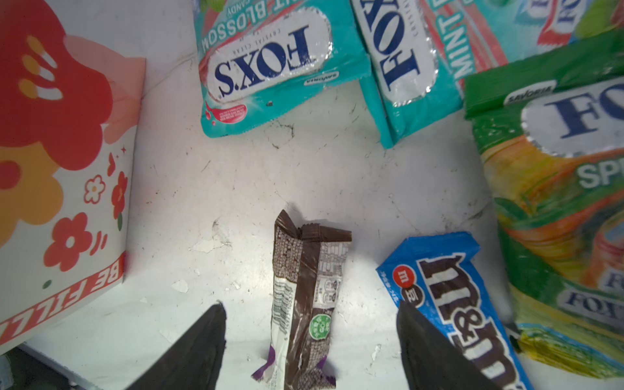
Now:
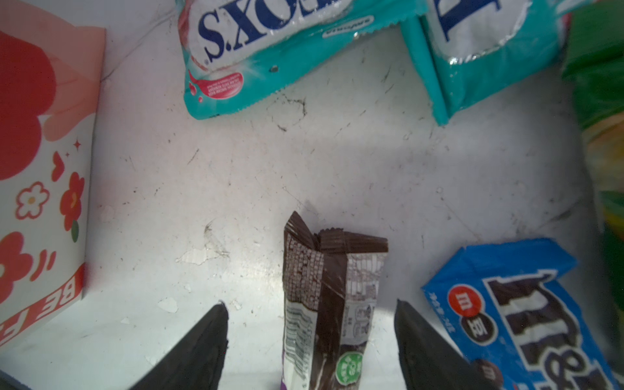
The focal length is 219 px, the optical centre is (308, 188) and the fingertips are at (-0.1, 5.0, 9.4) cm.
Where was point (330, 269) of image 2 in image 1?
[307, 252]
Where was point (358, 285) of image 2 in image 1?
[328, 264]
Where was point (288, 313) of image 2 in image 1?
[276, 286]
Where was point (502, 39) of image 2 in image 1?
[423, 92]
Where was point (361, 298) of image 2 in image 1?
[329, 274]
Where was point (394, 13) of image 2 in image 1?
[352, 72]
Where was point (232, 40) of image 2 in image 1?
[239, 82]
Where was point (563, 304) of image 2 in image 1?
[469, 277]
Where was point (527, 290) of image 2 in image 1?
[444, 266]
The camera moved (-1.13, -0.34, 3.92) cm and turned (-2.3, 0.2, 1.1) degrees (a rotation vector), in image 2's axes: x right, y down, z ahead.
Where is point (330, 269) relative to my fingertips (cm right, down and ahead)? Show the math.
In image 1: (307, 252)
Lens distortion: small
Corrected for the turn = (307, 252) rotated by (2.3, -0.2, -1.1) degrees = (307, 243)
Parallax in y = 243 - 269 = -26 px
Pixels from centre = 243 - 188 = 55 px
Depth = (focal length * move down - pixels from centre * move ahead) / parallax = (219 * (-0.34) - 55 * 3.92) / (-26) = (-74.46 - 215.6) / (-26) = -290.06 / (-26) = 11.2 cm
Right of the camera: about 1.1 cm
Down from the camera: about 3.9 cm
Offset = (right, down, depth) - fingertips = (1.1, 3.9, 11.2) - (-0.1, 5.0, 9.4) = (1.2, -1.1, 1.8) cm
If I closed now, would that point be between the fingertips? no
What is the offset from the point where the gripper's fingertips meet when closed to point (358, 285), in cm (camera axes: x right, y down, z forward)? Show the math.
In image 1: (328, 264)
Lens distortion: small
Corrected for the turn = (328, 264) rotated by (2.3, -0.2, -1.1) degrees = (328, 254)
Parallax in y = 254 - 285 = -31 px
Pixels from centre = 254 - 188 = 66 px
Depth = (focal length * move down - pixels from centre * move ahead) / parallax = (219 * (-0.34) - 66 * 3.92) / (-31) = (-74.46 - 258.72) / (-31) = -333.18 / (-31) = 10.7 cm
Right of the camera: about 2.5 cm
Down from the camera: about 4.5 cm
Offset = (right, down, depth) - fingertips = (2.5, 4.5, 10.7) - (-0.1, 5.0, 9.4) = (2.6, -0.5, 1.3) cm
If I closed now, would that point be between the fingertips? maybe
